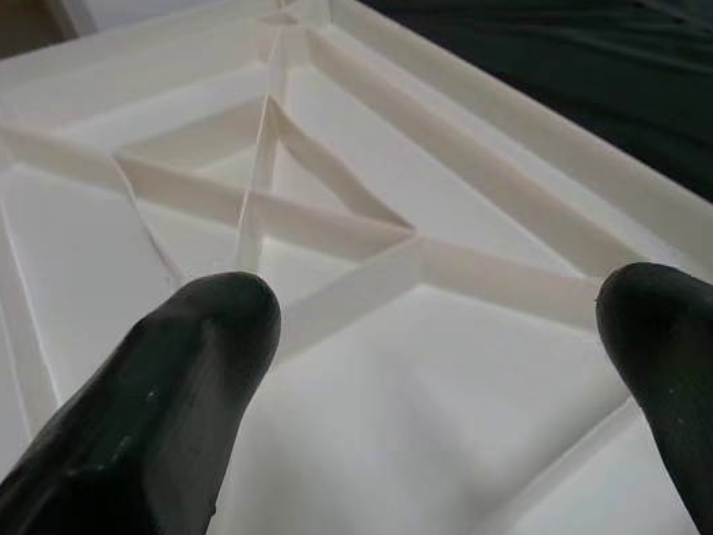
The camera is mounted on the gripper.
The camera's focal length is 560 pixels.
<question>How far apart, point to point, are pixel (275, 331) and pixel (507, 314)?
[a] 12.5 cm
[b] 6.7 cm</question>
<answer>[a]</answer>
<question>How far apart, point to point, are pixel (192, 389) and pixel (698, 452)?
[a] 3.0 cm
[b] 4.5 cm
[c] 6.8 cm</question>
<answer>[c]</answer>
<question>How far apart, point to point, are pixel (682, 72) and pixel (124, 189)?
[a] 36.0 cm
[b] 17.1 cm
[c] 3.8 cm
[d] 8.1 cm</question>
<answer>[a]</answer>
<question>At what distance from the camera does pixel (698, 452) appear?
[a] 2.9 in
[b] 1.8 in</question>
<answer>[a]</answer>
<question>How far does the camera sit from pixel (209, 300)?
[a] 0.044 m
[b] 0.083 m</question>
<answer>[b]</answer>
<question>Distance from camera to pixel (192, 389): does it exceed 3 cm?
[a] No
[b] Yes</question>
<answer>[b]</answer>
